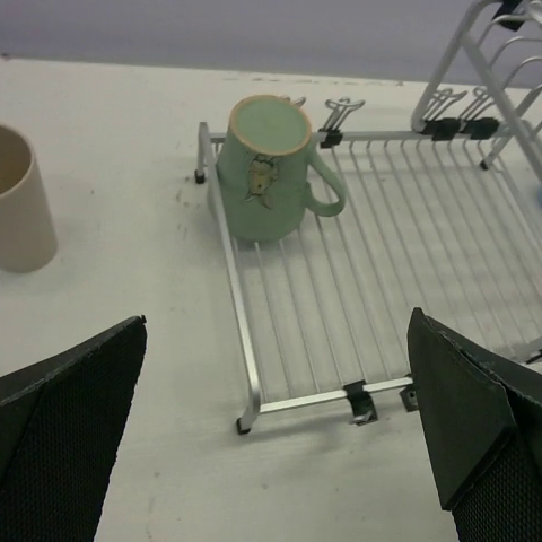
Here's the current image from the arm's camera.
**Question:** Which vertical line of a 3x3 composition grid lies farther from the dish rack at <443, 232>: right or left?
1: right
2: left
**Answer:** 2

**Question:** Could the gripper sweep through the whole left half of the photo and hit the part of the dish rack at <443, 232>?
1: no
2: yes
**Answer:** 1

